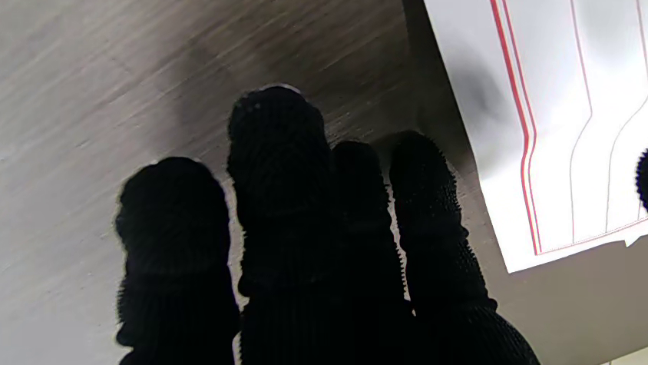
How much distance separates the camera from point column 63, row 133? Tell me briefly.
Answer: From the lens, point column 63, row 133 is about 0.113 metres away.
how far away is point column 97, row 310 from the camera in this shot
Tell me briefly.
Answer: The camera sees point column 97, row 310 at a depth of 0.182 metres.
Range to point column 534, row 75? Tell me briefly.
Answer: Relative to the camera, point column 534, row 75 sits at a depth of 0.118 metres.
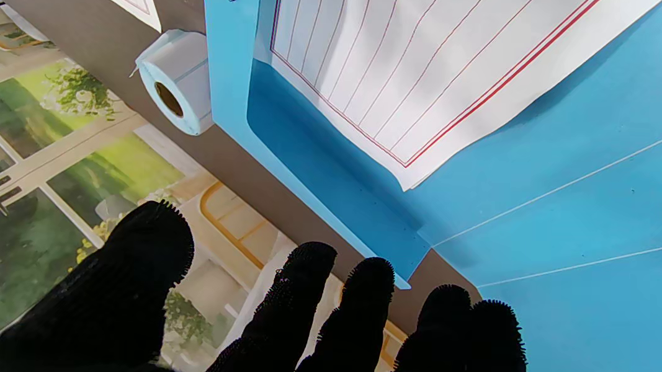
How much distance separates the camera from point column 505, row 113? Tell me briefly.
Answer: From the lens, point column 505, row 113 is about 0.194 metres away.
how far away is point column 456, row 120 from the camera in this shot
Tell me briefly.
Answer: The camera sees point column 456, row 120 at a depth of 0.218 metres.
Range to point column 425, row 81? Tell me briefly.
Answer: Relative to the camera, point column 425, row 81 sits at a depth of 0.214 metres.
